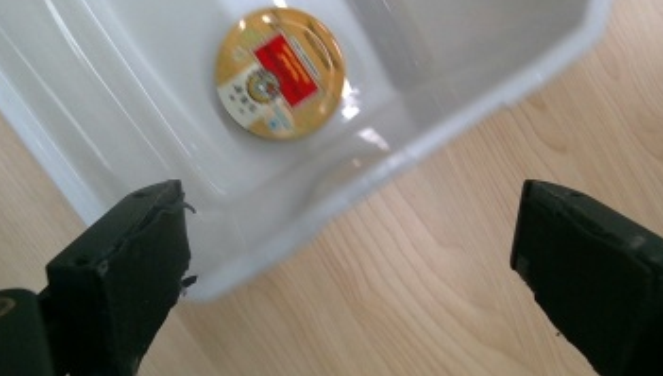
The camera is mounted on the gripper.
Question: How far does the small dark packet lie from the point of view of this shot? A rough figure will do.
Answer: There isn't a small dark packet in this view.

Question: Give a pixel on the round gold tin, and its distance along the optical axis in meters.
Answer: (282, 72), 0.23 m

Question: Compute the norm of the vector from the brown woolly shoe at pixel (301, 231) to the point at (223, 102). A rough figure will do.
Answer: This image doesn't seem to have a brown woolly shoe in it.

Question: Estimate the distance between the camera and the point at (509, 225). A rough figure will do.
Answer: The camera is 0.28 m from the point at (509, 225).

